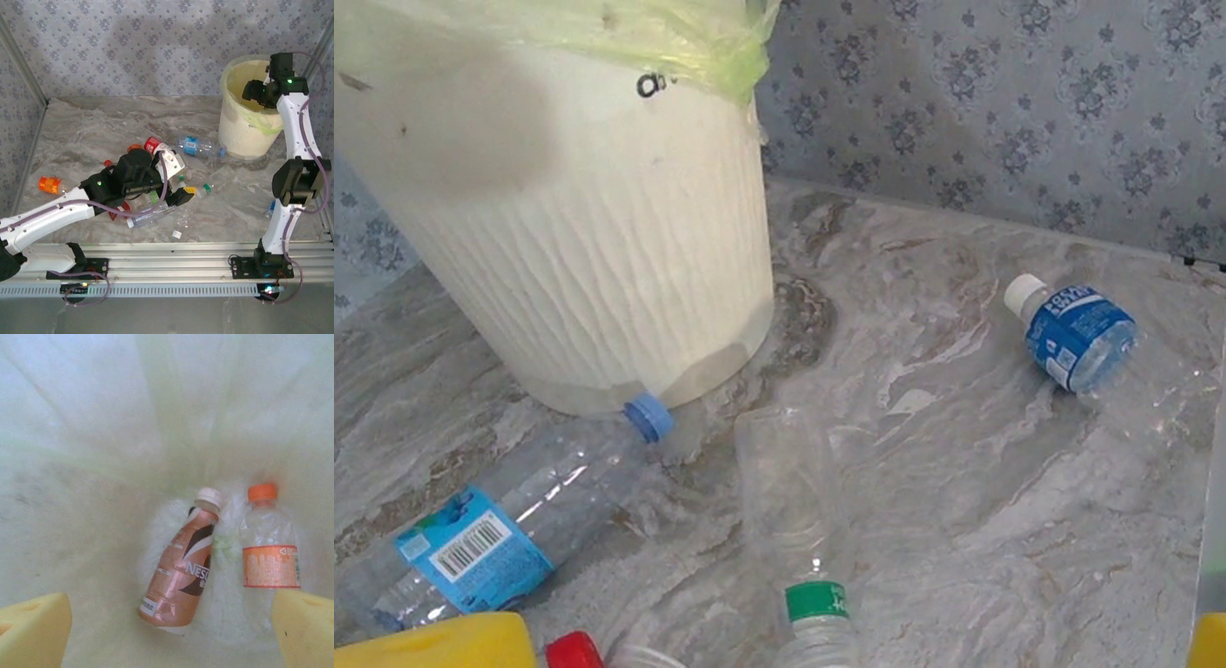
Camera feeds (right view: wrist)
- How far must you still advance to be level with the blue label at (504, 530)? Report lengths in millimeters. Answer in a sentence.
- It's 221 millimetres.
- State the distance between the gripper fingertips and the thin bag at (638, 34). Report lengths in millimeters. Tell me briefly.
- About 298 millimetres straight-line.
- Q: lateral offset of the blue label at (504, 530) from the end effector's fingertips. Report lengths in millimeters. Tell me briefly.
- Estimate: 191 millimetres to the left.
